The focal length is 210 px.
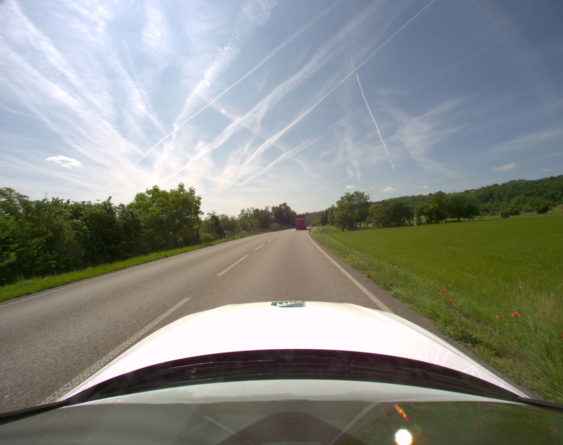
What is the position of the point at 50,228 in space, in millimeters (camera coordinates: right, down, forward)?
(-9600, 310, 8589)

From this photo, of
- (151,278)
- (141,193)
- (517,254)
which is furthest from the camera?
(141,193)

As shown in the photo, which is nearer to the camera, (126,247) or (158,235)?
(126,247)

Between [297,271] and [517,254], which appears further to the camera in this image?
[517,254]

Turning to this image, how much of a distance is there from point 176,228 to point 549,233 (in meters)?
34.3

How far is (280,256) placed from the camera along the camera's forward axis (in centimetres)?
972

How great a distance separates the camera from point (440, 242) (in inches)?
757

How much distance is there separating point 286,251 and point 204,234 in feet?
46.6

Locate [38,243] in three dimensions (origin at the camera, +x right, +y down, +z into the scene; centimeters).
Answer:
(-921, 80, 786)

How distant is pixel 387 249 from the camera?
17755 millimetres

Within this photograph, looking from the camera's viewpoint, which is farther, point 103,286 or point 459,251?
point 459,251

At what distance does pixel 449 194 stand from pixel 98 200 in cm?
8488

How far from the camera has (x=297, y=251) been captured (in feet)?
36.6

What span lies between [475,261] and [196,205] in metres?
21.0

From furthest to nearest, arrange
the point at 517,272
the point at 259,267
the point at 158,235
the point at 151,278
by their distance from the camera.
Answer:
the point at 158,235 → the point at 517,272 → the point at 259,267 → the point at 151,278

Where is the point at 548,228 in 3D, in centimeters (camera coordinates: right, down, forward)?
(3018, 80, 2414)

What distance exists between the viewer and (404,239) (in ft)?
79.7

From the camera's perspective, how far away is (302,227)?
190 feet

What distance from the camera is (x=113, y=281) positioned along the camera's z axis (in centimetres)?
595

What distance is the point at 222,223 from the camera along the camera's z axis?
103 feet

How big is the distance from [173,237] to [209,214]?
33.0ft

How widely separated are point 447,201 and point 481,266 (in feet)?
229

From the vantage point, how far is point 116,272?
7290mm
